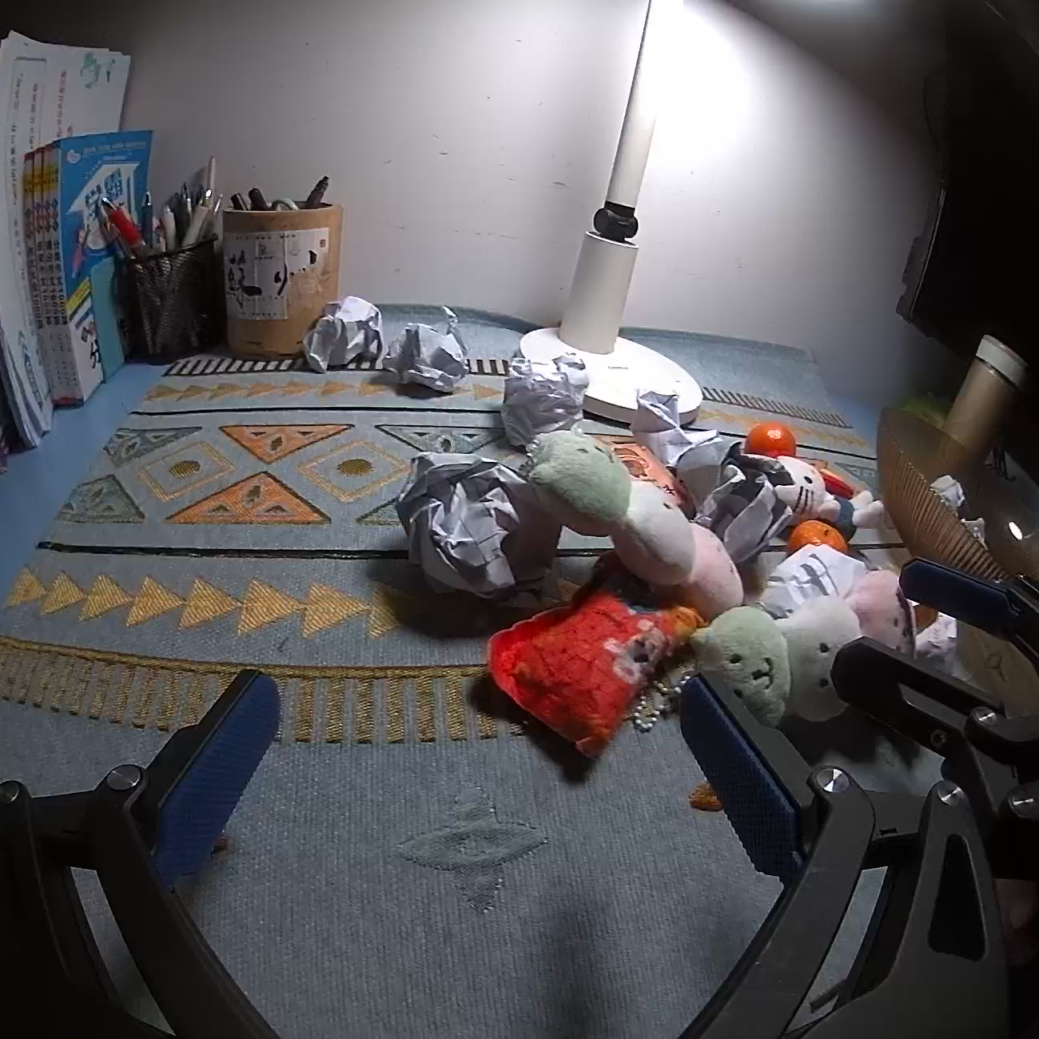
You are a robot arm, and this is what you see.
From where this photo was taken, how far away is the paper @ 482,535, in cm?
The camera is separated from the paper @ 482,535 by 18 cm.

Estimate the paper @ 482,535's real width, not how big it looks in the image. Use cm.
The true width of the paper @ 482,535 is 6 cm.

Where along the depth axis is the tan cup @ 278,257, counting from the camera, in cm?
The tan cup @ 278,257 lies at roughly 29 cm from the camera.

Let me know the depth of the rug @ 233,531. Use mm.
Relative to the camera, the rug @ 233,531 sits at a depth of 211 mm.

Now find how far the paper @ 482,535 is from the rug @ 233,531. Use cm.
A straight line from the rug @ 233,531 to the paper @ 482,535 would be 12 cm long.

